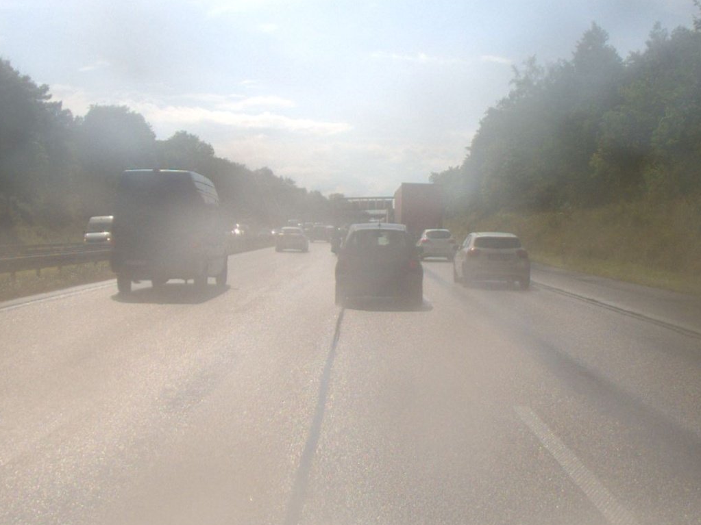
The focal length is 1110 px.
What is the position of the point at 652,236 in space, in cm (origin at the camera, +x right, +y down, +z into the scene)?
(1243, -101, 4510)

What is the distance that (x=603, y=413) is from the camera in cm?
907

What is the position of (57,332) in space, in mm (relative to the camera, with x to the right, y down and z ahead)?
(-4140, 936, 15852)

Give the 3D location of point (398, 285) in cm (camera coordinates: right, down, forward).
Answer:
(91, 42, 2095)

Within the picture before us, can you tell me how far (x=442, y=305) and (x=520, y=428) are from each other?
1309cm

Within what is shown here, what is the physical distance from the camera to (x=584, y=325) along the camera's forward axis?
57.5ft

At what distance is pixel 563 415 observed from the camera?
893 centimetres

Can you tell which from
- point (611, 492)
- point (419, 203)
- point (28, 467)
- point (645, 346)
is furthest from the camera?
point (419, 203)

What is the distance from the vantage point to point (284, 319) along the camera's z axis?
17.9 meters

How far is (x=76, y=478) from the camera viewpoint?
6.71m

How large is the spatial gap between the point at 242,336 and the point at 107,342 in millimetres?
1949

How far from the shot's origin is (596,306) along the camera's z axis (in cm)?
2161

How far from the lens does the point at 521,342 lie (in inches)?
568

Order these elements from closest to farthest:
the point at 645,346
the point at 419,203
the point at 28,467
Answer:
the point at 28,467, the point at 645,346, the point at 419,203

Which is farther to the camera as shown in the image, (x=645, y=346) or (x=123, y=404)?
(x=645, y=346)

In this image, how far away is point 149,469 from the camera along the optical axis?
276 inches

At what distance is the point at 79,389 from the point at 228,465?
3583 mm

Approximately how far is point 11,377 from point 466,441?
5.14m

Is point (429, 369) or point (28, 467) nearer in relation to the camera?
point (28, 467)

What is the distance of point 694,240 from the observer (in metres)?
41.1

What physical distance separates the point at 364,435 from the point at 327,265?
12.9m

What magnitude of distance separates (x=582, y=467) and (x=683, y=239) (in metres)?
36.6

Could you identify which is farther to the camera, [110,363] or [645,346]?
[645,346]
